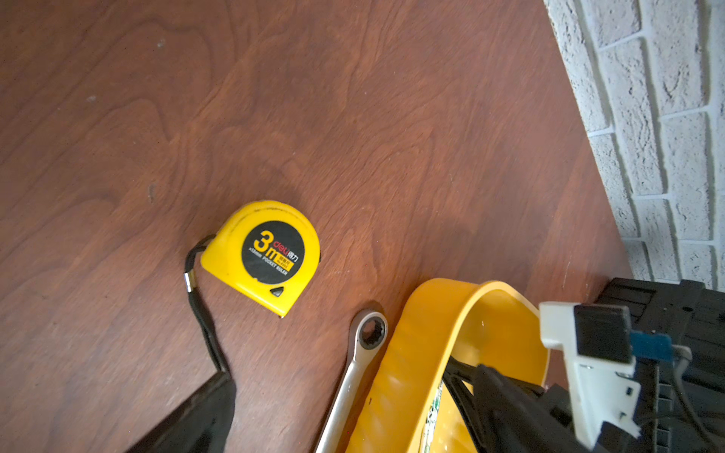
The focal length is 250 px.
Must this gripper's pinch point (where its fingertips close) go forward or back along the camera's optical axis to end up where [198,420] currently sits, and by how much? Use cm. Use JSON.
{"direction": "back", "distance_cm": 2.3}

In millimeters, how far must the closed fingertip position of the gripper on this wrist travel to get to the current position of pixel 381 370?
120

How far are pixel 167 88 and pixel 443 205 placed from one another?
8.82 inches

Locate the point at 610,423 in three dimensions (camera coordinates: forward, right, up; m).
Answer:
(0.172, 0.171, -0.123)

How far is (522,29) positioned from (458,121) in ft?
0.508

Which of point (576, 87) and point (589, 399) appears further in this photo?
point (576, 87)

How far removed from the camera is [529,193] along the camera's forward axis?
334 millimetres

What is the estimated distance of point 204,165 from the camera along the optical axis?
14.6cm

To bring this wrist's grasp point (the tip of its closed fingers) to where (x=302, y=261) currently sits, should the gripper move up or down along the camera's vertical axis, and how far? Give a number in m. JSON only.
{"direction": "up", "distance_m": 0.032}

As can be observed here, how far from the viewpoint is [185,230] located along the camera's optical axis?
0.471 feet

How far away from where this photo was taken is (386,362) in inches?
7.90

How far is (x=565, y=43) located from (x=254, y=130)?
45.9 cm

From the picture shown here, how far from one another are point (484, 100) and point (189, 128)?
0.899 ft

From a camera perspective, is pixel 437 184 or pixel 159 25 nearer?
pixel 159 25

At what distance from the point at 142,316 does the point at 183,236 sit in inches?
1.77

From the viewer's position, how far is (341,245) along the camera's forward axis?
0.642 ft

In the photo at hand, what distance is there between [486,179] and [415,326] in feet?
0.596

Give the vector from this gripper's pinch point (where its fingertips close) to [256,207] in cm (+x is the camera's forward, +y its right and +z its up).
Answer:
(4.1, -5.5, 6.1)

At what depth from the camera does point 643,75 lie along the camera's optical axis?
0.350m

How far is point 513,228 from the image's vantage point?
319mm

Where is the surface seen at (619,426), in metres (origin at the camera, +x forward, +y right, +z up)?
(0.171, 0.178, -0.125)

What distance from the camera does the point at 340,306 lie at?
0.200 m

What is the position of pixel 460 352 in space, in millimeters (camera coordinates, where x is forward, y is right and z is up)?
(273, 110, -123)

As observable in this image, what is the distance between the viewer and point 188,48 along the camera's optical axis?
13.8 centimetres

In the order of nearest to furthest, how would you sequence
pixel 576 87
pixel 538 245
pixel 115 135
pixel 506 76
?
pixel 115 135
pixel 506 76
pixel 538 245
pixel 576 87

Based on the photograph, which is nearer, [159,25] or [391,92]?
[159,25]

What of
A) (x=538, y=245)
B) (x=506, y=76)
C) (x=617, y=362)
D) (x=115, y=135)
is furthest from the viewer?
(x=538, y=245)
